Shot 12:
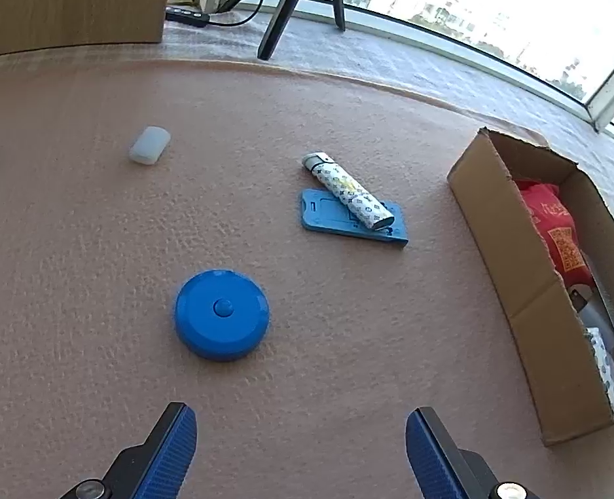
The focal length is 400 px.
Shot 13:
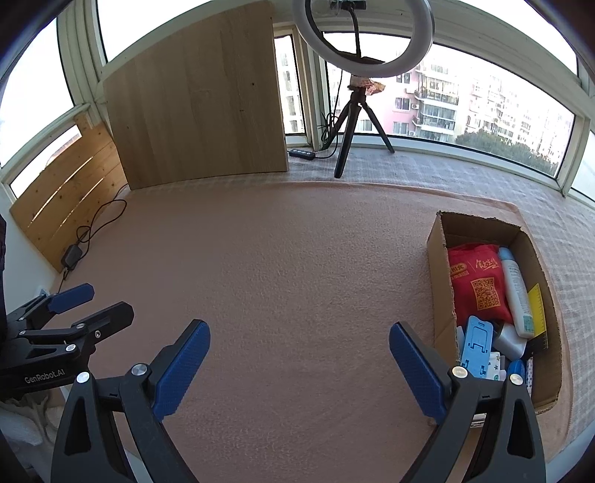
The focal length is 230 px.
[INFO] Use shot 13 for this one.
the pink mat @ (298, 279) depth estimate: 11.9 inches.
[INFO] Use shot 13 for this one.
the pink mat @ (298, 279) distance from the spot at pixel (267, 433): 7.7 inches.
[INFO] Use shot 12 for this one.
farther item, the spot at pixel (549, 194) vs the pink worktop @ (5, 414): The spot at pixel (549, 194).
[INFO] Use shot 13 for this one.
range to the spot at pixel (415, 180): 16.4 inches.
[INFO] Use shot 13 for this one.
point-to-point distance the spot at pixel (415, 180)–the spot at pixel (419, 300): 11.2 inches.
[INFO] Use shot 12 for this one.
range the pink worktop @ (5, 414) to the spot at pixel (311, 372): 6.5 inches.
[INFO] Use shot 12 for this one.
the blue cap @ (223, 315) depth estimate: 7.9 inches.
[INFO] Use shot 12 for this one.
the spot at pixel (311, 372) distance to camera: 8.3 inches.
